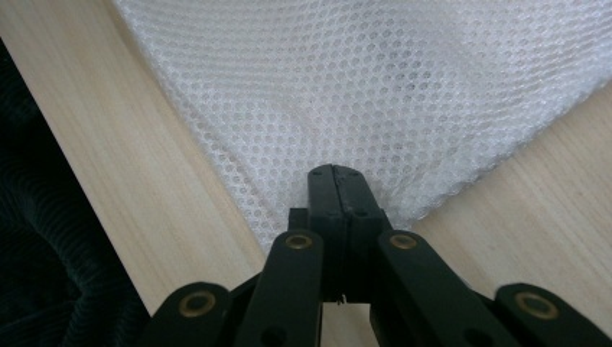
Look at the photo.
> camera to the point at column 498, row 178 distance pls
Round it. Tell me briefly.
The camera is 11 cm from the point at column 498, row 178.
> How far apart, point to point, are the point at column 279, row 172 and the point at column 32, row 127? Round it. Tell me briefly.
Looks like 14 cm.
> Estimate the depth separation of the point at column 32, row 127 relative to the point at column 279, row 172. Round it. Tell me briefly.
Roughly 5 cm.
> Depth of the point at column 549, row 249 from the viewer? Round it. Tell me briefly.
Somewhere near 10 cm.
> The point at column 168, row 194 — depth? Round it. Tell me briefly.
12 cm from the camera.
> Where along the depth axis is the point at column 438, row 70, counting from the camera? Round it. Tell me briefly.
Somewhere near 10 cm.
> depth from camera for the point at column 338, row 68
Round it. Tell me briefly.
Maybe 10 cm.
